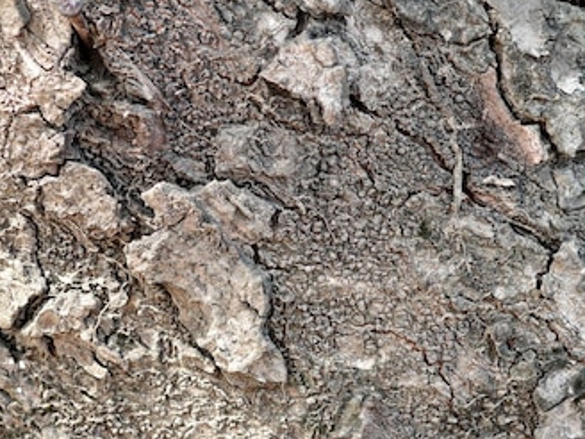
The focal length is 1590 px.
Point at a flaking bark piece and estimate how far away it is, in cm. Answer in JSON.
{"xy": [209, 284], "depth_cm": 40.2}
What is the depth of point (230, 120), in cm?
40.5
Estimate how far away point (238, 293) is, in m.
0.403
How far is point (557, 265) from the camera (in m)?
0.406
